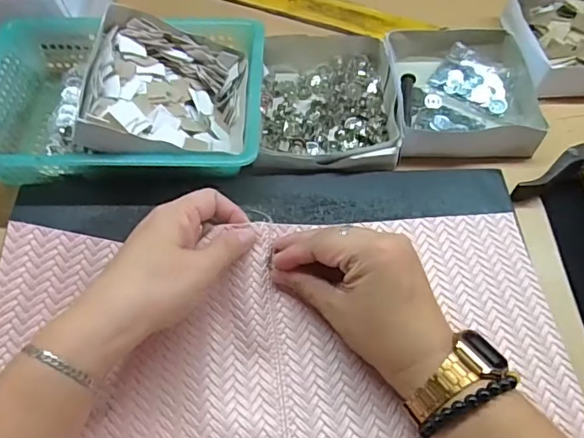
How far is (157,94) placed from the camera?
422 millimetres

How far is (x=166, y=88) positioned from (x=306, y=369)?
26.7 cm

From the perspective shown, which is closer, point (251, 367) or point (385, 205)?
point (251, 367)

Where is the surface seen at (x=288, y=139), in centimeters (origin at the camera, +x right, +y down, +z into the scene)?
(-0.4, -7.3, 45.9)

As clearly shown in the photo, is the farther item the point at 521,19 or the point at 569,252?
the point at 521,19

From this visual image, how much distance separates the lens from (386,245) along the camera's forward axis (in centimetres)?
30.1

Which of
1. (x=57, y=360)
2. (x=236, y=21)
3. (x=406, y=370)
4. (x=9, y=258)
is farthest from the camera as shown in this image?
(x=236, y=21)

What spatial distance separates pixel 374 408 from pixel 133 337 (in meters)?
0.159

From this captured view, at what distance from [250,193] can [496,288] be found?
20.6 centimetres

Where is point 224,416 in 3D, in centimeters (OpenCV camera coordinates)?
(-4.3, 12.5, 31.5)

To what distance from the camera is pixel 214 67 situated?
0.468 metres

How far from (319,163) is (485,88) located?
7.70 inches

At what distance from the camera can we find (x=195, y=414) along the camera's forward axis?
31.7 centimetres

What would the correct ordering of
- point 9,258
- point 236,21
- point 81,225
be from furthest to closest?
point 236,21 > point 81,225 > point 9,258

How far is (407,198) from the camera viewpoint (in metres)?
0.408

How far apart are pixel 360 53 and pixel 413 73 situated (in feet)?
0.190

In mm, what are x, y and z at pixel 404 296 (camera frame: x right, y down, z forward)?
(68, 47, 298)

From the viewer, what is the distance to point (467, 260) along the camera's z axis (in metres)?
0.377

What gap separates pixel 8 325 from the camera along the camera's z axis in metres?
0.321

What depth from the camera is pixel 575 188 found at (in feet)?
1.394

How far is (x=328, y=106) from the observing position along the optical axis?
1.592 feet

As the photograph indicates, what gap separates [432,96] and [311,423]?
0.333m

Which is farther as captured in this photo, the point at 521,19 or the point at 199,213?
the point at 521,19
